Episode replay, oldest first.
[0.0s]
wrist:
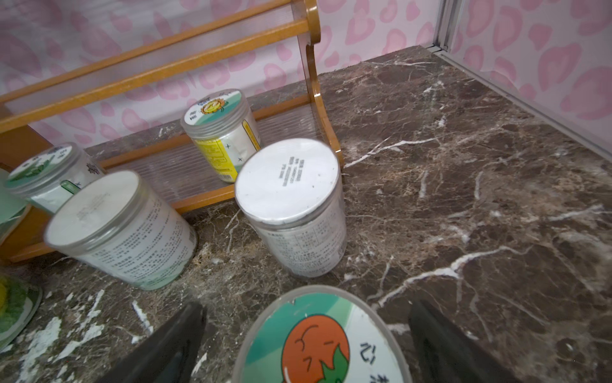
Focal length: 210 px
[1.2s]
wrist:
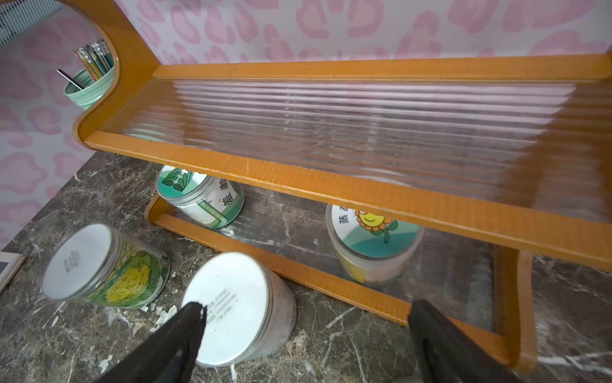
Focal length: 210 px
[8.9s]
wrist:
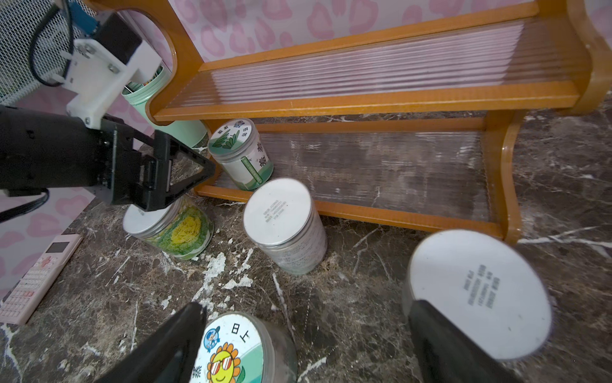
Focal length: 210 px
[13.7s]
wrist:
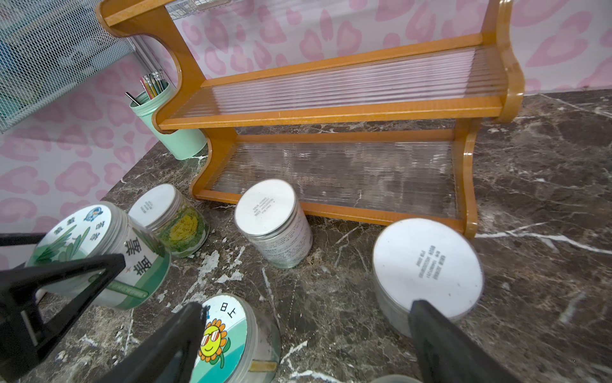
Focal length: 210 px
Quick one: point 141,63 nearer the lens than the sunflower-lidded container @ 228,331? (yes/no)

No.

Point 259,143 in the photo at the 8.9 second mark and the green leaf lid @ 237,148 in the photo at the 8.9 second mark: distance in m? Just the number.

0.045

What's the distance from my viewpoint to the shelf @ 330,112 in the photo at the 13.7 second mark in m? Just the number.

0.254

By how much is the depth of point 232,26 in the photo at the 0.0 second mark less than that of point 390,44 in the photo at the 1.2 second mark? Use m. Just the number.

0.065

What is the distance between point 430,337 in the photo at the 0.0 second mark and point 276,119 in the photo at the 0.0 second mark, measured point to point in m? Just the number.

0.372

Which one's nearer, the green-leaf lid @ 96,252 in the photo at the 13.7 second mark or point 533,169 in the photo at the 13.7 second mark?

green-leaf lid @ 96,252 in the photo at the 13.7 second mark

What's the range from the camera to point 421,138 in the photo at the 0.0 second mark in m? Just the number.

0.304

